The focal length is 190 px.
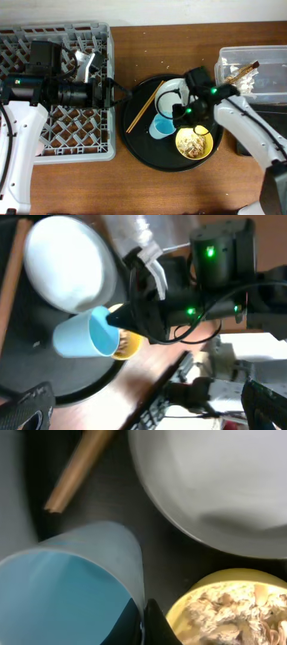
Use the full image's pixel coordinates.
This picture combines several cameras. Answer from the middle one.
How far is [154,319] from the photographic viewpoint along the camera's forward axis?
26.7cm

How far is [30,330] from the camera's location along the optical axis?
0.328 meters

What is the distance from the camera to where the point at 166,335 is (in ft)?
0.904

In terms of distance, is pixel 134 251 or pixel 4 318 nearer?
pixel 134 251

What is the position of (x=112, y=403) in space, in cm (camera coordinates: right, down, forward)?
(-6.9, 18.4, 44.3)

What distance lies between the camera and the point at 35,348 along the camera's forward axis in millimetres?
330

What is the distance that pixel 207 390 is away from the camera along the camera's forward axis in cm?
47.7

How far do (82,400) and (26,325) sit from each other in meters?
0.169

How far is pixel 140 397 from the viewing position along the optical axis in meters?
0.510

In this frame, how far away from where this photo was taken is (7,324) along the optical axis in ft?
0.997

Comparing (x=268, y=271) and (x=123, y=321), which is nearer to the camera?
(x=268, y=271)

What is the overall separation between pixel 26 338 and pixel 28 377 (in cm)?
6.2

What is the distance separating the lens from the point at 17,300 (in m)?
0.316

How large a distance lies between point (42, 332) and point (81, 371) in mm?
108

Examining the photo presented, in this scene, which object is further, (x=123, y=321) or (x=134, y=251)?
(x=123, y=321)

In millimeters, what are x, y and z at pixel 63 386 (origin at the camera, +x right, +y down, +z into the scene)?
(-146, 118, 360)

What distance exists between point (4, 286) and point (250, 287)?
347 millimetres
